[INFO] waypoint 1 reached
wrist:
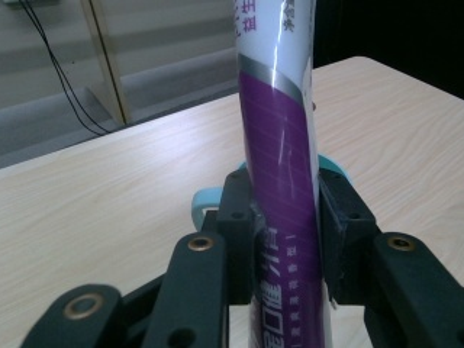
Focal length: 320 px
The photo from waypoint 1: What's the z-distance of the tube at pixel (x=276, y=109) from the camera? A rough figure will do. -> 3 inches
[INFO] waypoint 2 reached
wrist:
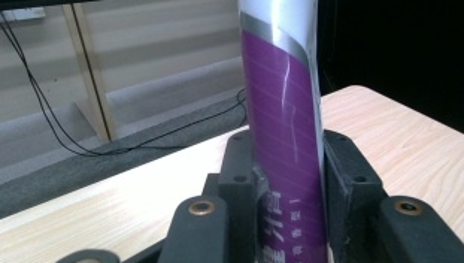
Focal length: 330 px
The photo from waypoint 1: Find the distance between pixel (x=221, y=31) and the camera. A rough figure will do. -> 63 inches
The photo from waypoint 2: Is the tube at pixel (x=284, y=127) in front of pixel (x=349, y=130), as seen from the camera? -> Yep
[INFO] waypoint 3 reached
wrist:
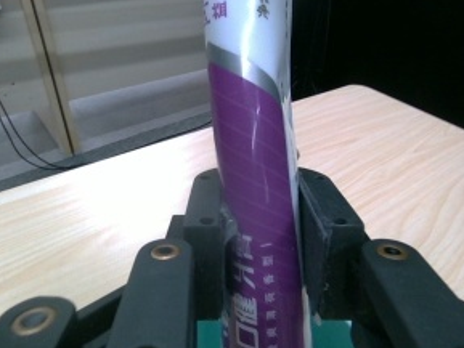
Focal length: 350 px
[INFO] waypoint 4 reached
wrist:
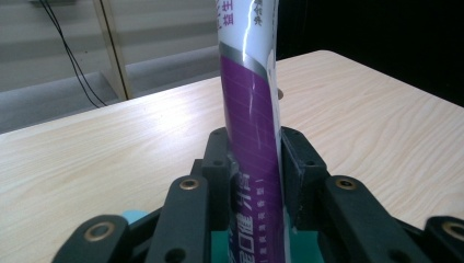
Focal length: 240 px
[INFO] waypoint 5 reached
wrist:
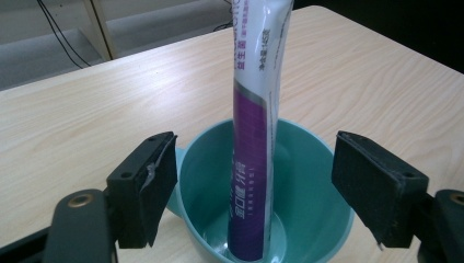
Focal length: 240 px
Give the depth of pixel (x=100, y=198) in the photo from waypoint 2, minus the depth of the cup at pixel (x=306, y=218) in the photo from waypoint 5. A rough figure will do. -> 8 inches
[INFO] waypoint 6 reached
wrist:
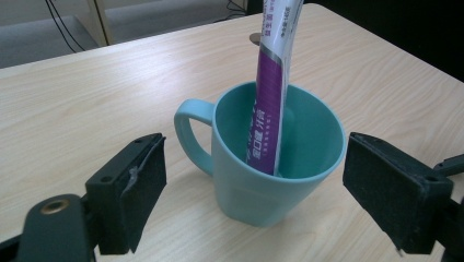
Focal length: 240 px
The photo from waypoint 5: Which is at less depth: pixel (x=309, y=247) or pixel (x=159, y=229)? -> Pixel (x=309, y=247)
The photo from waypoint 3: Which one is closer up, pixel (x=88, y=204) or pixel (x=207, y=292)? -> Pixel (x=207, y=292)
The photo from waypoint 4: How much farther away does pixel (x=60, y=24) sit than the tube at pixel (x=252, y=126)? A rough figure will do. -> 37 inches
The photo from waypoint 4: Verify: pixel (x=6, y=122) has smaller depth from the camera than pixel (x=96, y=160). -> Nope
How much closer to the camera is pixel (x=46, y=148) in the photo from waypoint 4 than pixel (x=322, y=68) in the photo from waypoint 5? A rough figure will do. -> 4 inches
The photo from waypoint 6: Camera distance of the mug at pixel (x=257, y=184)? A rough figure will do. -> 5 inches
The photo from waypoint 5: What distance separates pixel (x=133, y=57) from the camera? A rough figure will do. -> 14 inches
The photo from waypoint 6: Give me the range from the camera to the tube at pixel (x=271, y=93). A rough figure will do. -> 6 inches
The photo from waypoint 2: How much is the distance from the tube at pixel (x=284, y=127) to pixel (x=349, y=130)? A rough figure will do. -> 17 inches
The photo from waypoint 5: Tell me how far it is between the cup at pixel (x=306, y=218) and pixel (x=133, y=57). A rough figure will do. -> 12 inches
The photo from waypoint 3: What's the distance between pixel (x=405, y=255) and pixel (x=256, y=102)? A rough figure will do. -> 2 inches
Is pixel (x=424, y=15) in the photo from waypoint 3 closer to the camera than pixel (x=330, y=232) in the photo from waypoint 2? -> Nope
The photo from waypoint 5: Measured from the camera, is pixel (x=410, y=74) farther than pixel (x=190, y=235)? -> Yep
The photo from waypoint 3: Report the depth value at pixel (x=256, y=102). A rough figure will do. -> 3 inches
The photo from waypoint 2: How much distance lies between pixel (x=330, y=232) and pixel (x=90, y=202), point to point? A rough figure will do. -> 13 inches
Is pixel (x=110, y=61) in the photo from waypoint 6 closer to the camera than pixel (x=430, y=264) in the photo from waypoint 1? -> Nope
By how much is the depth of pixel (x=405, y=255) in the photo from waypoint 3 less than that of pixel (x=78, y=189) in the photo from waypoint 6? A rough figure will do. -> 5 inches
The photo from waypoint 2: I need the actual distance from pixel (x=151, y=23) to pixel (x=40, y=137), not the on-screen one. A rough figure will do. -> 29 inches
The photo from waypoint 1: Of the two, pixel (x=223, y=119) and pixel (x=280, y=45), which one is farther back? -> Pixel (x=223, y=119)
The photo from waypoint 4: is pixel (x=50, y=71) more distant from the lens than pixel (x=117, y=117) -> Yep
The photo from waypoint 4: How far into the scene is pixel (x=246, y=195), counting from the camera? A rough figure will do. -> 3 inches
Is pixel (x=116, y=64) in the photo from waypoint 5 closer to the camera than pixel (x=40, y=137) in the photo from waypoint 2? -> Yep
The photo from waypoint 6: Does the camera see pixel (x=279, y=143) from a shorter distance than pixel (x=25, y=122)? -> Yep
